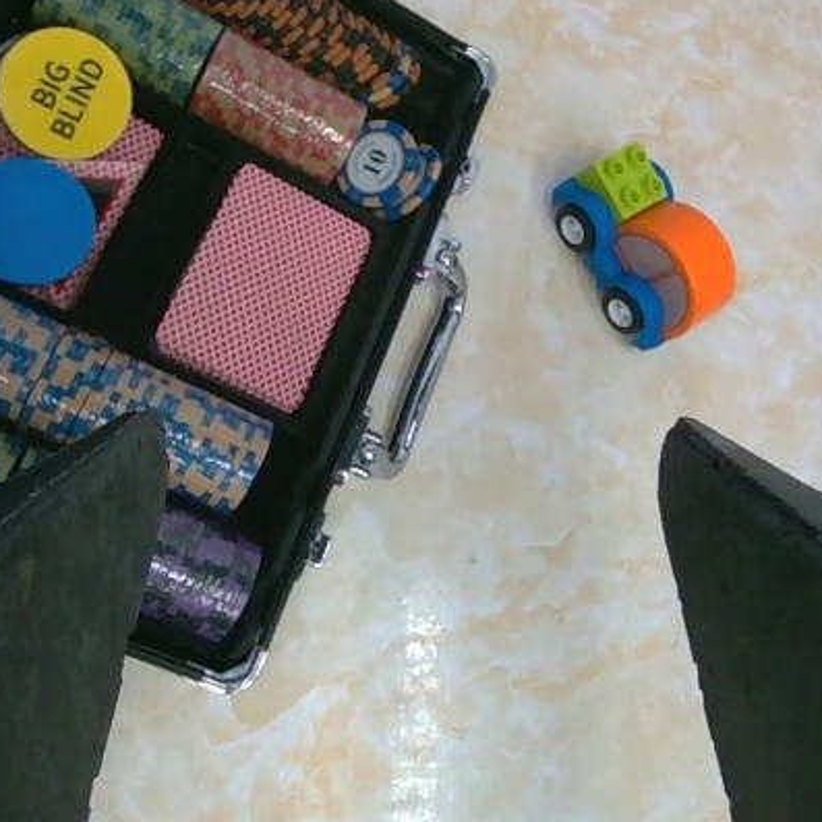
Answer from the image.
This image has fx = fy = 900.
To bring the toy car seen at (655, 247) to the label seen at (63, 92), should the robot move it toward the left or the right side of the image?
left
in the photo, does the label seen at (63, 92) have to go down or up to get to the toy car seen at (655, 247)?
down
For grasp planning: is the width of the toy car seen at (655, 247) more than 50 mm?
yes
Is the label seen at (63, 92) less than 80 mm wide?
yes
